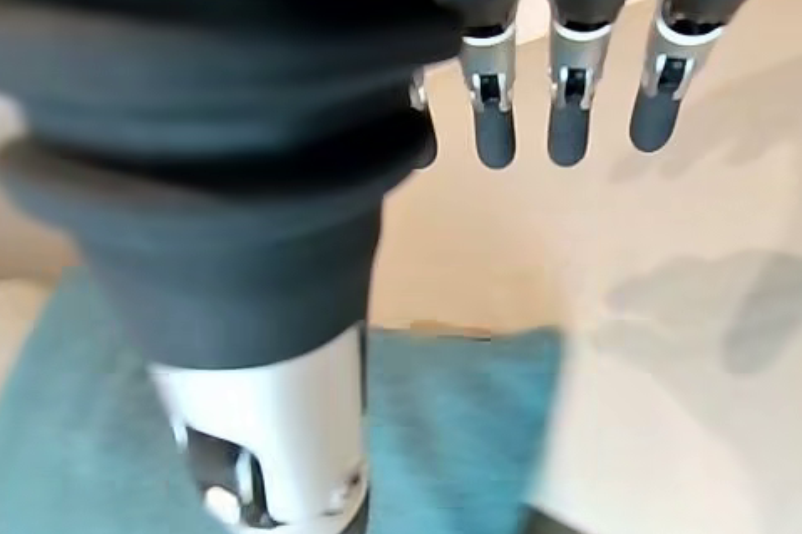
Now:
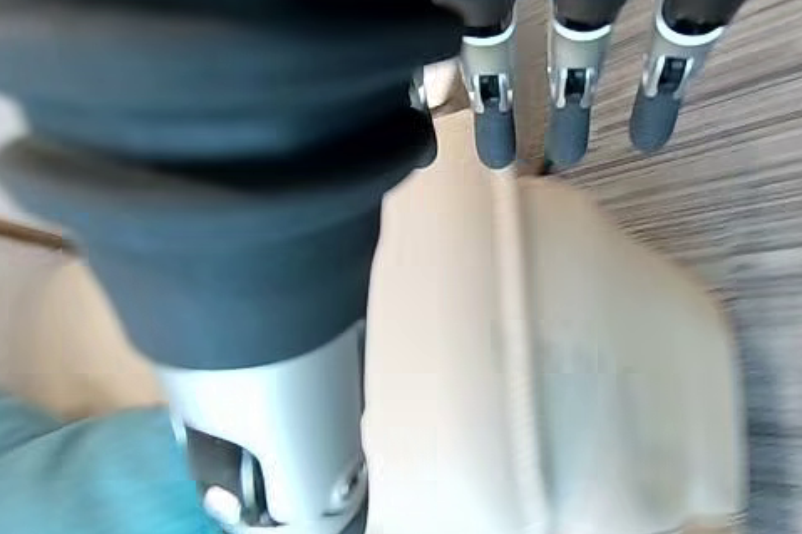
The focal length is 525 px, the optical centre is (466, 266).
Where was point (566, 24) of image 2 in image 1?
on the gripper
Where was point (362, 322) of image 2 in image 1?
on the gripper
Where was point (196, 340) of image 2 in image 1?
on the gripper
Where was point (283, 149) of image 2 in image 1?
on the gripper
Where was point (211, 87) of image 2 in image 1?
on the gripper
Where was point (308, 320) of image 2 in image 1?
on the gripper
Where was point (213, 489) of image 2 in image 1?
on the gripper
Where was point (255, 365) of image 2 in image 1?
on the gripper
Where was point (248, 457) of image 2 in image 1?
on the gripper
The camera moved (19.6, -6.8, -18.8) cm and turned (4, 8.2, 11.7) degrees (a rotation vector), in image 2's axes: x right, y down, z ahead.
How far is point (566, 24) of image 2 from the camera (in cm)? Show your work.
Match in image 1: it moves with the camera, so can't triangulate
Depth: about 13.6 cm
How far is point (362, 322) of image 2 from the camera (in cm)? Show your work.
Match in image 1: it moves with the camera, so can't triangulate
Depth: about 7.3 cm
